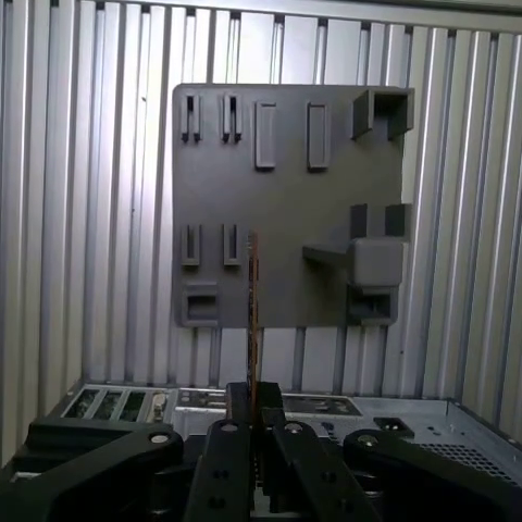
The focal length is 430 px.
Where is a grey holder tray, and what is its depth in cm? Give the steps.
Pixel: (296, 163)
Edge pixels: (293, 86), (293, 326)
Apparent size = 326 − 86 = 240 px
Actual size ≈ 21.4 cm
Depth = focal length × actual size / apparent size = 430 × 21.4 / 240 = 38.3 cm
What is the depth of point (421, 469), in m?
0.097
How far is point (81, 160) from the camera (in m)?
0.382
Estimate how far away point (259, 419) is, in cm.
13.7
